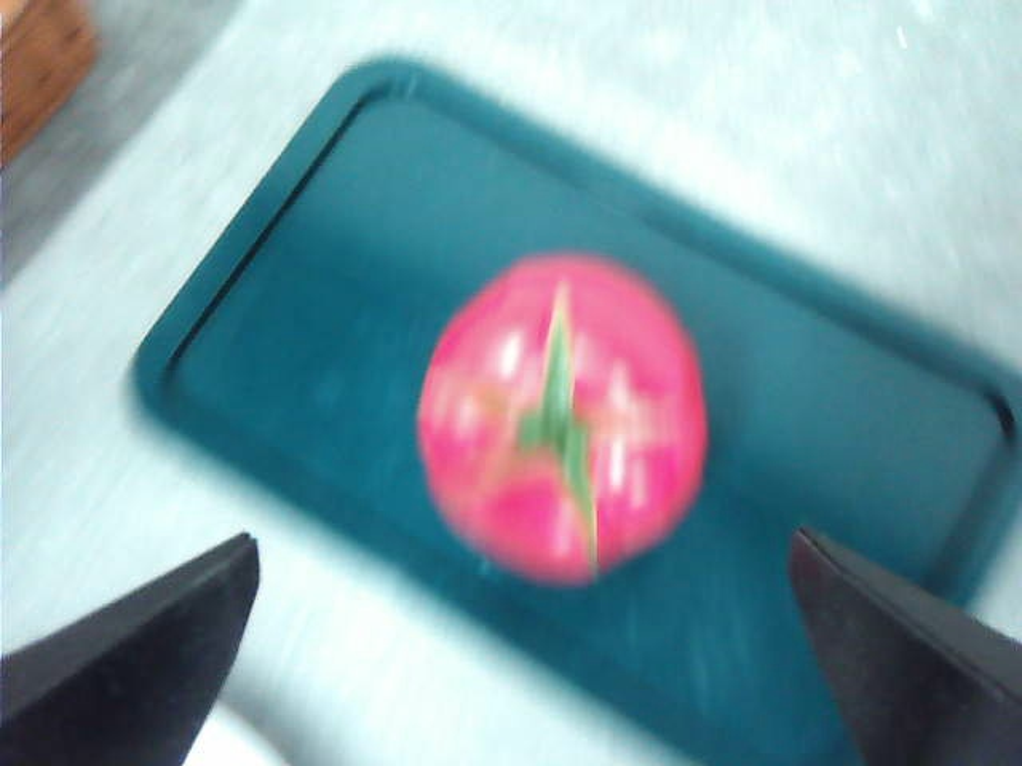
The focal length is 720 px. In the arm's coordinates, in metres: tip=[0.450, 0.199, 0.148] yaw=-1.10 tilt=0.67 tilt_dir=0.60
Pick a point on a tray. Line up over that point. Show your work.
Tray: at (320, 337)
Spot straight below the gripper: (546, 567)
Error right in the picture ≈ -0.079 m
Error up in the picture ≈ 0.076 m
Picture right, in the arm's axes = (cos(yaw), sin(yaw)) = (cos(-1.10), sin(-1.10)) = (0.454, -0.891)
Picture up, in the arm's axes = (-sin(yaw), cos(yaw)) = (0.891, 0.454)
Move = error right · picture right + error up · picture up = -0.079 · (0.454, -0.891) + 0.076 · (0.891, 0.454) = (0.032, 0.105) m
Target = tip + move = (0.450, 0.199) + (0.032, 0.105) = (0.482, 0.304) m
Distance to move = √(0.032² + 0.105²) = 0.110 m
Lined up to begin with (within 0.02 m)? 0.110 ≥ 0.02, so no
